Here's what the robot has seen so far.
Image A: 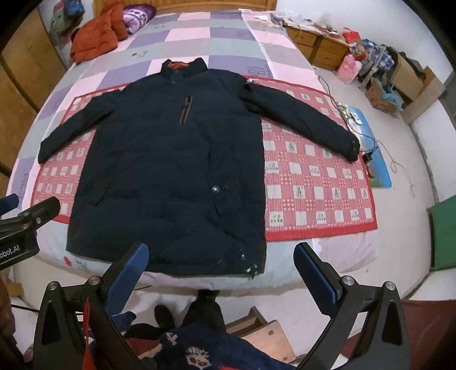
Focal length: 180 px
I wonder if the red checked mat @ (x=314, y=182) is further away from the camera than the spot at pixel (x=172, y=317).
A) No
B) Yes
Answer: A
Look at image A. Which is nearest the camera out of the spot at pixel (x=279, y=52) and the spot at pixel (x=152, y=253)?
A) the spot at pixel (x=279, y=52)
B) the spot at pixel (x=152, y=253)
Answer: B
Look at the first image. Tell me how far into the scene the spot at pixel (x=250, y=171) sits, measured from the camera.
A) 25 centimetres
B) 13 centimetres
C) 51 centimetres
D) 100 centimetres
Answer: C
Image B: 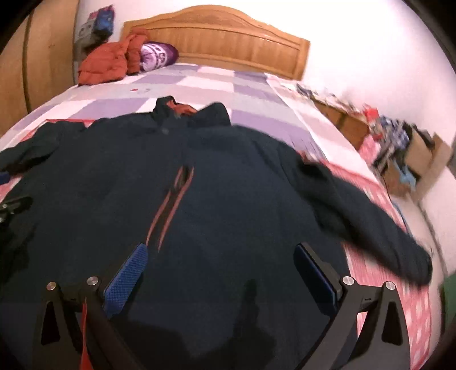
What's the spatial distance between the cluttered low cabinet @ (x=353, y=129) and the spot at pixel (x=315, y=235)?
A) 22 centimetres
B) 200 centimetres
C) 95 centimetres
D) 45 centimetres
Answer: B
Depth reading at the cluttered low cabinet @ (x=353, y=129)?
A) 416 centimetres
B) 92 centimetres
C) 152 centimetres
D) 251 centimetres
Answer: C
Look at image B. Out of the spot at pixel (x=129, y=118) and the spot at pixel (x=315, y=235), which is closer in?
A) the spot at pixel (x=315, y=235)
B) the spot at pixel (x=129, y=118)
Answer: A
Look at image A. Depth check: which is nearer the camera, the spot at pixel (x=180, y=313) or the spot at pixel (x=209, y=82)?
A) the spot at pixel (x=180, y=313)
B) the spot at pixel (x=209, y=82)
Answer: B
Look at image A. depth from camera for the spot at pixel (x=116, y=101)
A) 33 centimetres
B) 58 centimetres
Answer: B
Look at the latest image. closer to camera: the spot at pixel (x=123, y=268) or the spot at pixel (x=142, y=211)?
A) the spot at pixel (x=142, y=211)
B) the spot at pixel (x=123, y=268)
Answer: B
